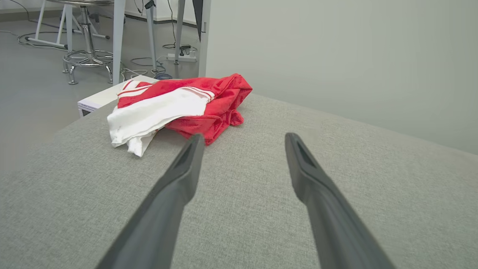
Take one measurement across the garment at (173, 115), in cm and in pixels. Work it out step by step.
Real size: about 18.9 cm
Endpoints: (107, 120), (237, 111)
Apparent size = sqrt((237 - 107)^2 + (120 - 111)^2) = 130 px
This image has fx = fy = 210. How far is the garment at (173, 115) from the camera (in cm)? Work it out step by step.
Distance from the camera = focal length * real size / apparent size = 210 * 18.9 / 130 = 30.5 cm
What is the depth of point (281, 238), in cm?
21.0
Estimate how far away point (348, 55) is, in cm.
61.3
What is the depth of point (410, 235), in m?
0.227
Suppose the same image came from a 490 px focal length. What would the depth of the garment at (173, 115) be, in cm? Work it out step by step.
Distance from the camera = focal length * real size / apparent size = 490 * 18.9 / 130 = 71.2 cm
